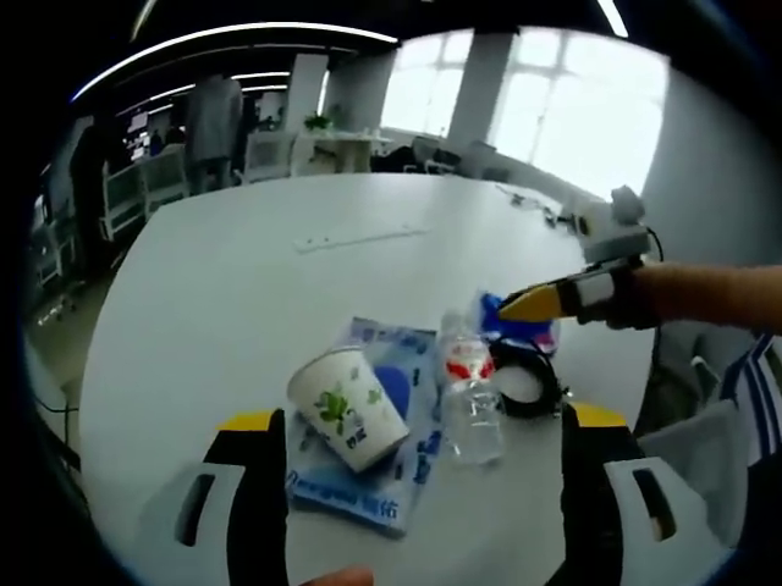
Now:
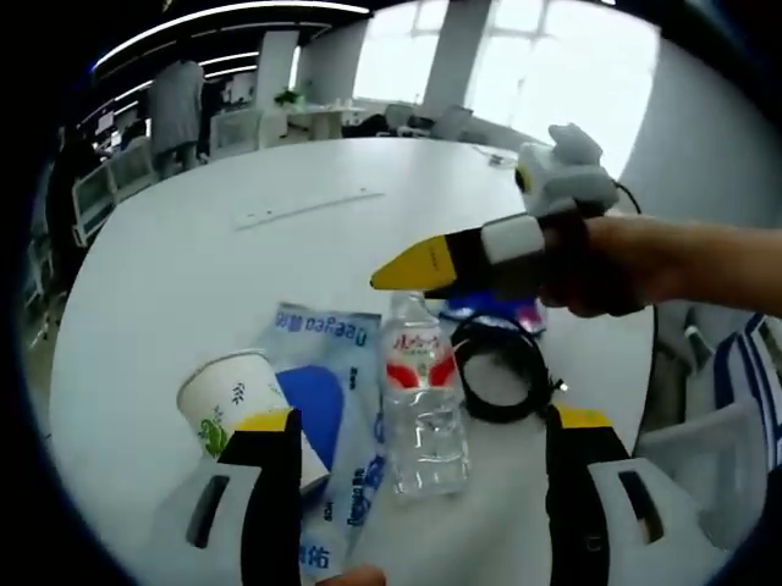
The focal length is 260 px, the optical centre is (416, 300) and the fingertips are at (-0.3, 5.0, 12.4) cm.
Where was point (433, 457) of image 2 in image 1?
[479, 433]
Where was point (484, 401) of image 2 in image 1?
[511, 399]
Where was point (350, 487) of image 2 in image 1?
[415, 454]
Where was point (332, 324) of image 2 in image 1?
[399, 336]
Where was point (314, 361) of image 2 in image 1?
[386, 363]
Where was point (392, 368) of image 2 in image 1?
[451, 367]
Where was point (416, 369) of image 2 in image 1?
[468, 369]
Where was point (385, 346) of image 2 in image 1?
[443, 353]
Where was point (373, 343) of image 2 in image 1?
[431, 352]
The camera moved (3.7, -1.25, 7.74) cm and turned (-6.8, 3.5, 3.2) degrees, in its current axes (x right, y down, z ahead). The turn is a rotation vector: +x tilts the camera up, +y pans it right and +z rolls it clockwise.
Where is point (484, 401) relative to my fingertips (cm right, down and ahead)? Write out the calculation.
Same point in image 1: (511, 399)
Lens distortion: too large to triangulate
Estimated depth ≈ 19.9 cm
Right of the camera ≈ 5.7 cm
Down from the camera ≈ 8.3 cm
From the fingertips = (right, down, depth) − fingertips = (5.7, 8.3, 19.9) − (-0.3, 5.0, 12.4) = (6.0, 3.3, 7.5) cm
Between the fingers? no
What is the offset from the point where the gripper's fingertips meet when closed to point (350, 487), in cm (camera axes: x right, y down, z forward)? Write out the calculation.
Same point in image 1: (415, 454)
Lens distortion: too large to triangulate
Estimated depth ≈ 13.4 cm
Right of the camera ≈ -4.3 cm
Down from the camera ≈ 12.3 cm
From the fingertips = (right, down, depth) − fingertips = (-4.3, 12.3, 13.4) − (-0.3, 5.0, 12.4) = (-4.0, 7.3, 1.0) cm
Between the fingers? no
